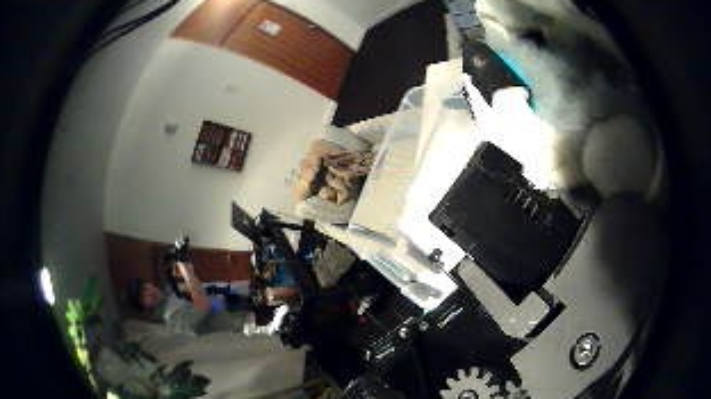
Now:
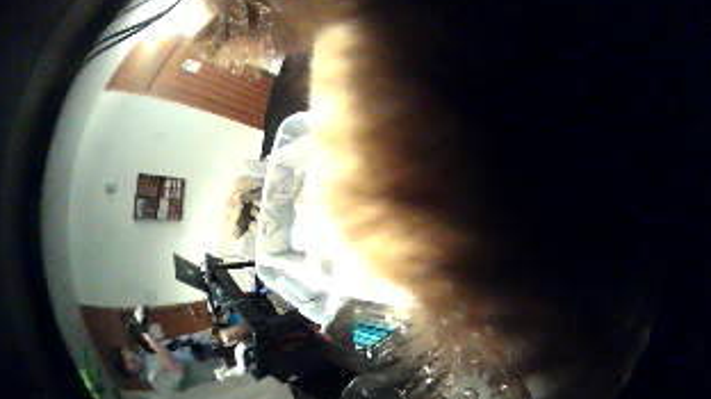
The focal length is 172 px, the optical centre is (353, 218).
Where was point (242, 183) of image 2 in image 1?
[319, 146]
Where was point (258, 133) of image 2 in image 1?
[332, 104]
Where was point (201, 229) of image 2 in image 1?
[264, 184]
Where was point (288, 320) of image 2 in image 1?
[342, 292]
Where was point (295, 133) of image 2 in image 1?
[419, 104]
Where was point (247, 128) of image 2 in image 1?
[322, 97]
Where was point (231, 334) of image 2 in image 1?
[278, 293]
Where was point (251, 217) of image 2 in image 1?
[324, 182]
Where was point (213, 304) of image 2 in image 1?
[259, 258]
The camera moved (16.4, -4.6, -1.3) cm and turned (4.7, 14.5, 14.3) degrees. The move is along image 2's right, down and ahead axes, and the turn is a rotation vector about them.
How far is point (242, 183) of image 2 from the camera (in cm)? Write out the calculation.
In image 1: (319, 146)
Lens distortion: too large to triangulate
Depth by eye ≈ 95.7 cm
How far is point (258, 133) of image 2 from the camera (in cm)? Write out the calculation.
In image 1: (332, 104)
Lens distortion: too large to triangulate
Depth by eye ≈ 245.4 cm
